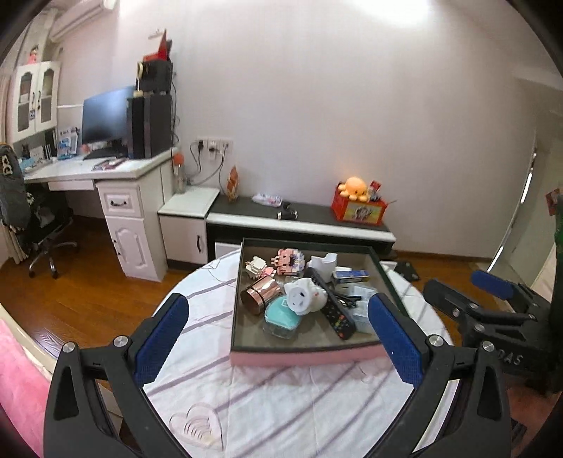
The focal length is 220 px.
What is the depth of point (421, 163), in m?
1.354
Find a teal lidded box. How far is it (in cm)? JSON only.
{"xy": [283, 315], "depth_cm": 30.5}
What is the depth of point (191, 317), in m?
0.311
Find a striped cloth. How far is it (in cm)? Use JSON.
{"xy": [281, 404], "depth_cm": 21.3}
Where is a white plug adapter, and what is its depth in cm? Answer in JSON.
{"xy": [302, 294], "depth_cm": 30.3}
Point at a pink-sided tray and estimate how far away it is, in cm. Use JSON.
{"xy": [306, 356], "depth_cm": 24.8}
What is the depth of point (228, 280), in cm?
39.8
